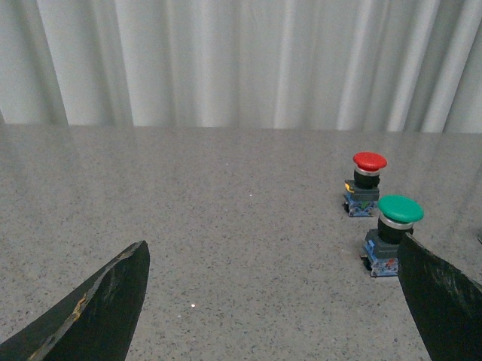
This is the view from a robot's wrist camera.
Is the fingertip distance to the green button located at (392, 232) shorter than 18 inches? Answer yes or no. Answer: Yes
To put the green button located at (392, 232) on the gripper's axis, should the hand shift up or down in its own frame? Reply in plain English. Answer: To aim directly at the green button located at (392, 232), the end effector must shift, in its own frame, down.
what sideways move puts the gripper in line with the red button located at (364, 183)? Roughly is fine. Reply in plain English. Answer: For the red button located at (364, 183): 6 inches right.
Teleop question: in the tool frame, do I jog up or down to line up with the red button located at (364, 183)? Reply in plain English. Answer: In the gripper frame, pointing straight at the red button located at (364, 183) requires the gripper to move down.
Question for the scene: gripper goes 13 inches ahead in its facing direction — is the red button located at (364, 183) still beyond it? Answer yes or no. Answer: No
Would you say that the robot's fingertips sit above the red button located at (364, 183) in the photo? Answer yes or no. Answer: No.
